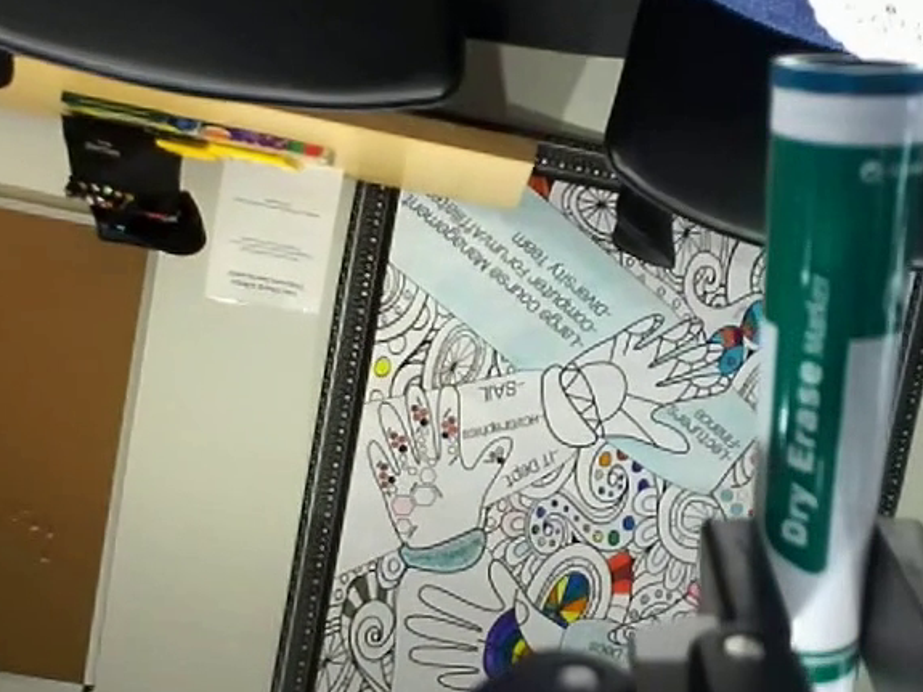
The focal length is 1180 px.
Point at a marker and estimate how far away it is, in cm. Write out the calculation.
Location: (853, 106)
Edge pixels: (763, 389), (895, 394)
Size in the image = √((895 − 763)² + (394 − 389)²) = 132 px
True size ≈ 1.7 cm
Depth = focal length × true size ÷ size in the image = 1180 × 1.7 ÷ 132 = 15.2 cm
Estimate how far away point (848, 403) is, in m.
0.15
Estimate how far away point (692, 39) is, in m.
1.00
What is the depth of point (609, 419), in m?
2.57
